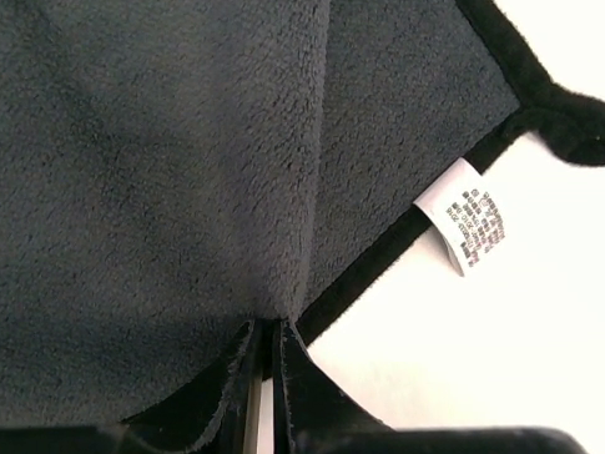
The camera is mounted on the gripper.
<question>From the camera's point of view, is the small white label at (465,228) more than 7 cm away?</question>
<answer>yes</answer>
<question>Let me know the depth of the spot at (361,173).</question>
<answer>Around 15.0 cm.</answer>
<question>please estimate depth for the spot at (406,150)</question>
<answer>Around 15.2 cm.</answer>
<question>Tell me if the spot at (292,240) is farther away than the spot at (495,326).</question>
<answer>no</answer>
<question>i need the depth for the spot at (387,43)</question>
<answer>I'd say 14.9 cm.</answer>
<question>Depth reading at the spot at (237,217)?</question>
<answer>I'd say 13.9 cm.</answer>
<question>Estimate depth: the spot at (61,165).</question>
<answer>13.2 cm, roughly.</answer>
